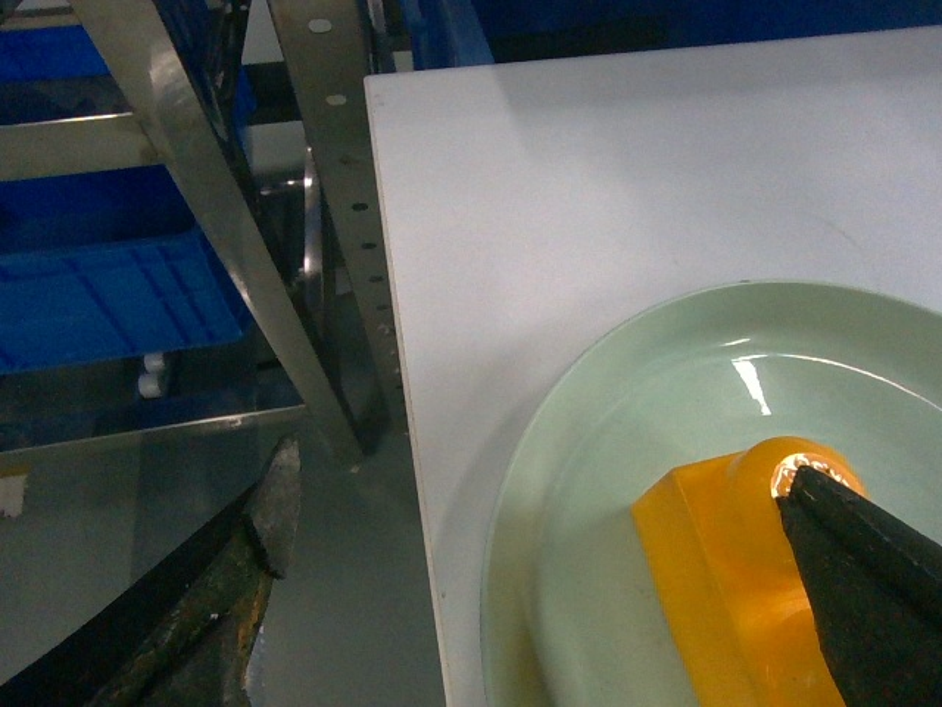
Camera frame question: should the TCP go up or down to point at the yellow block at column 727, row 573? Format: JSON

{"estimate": "down"}

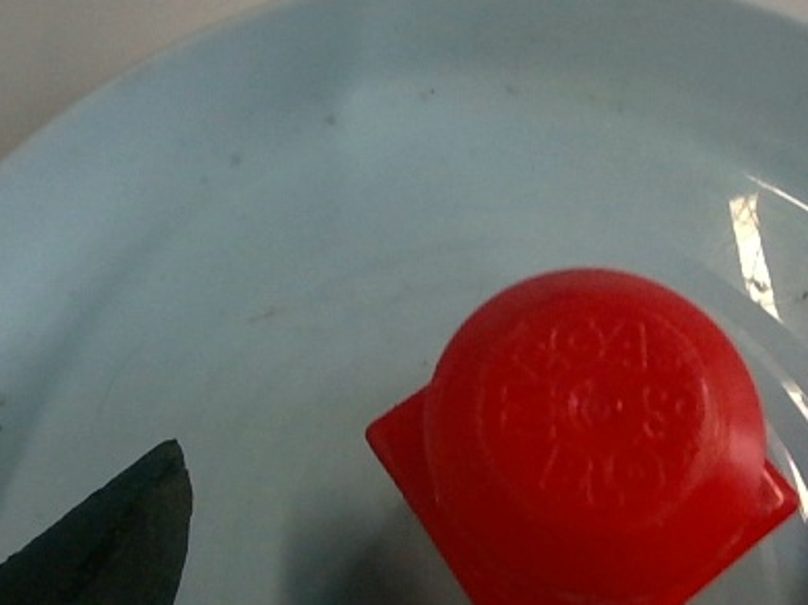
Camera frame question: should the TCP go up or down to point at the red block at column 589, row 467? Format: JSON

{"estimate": "up"}

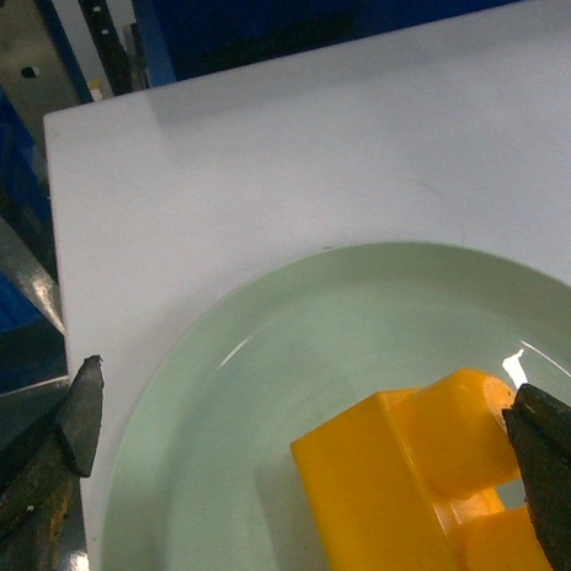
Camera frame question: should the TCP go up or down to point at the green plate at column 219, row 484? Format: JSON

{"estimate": "down"}

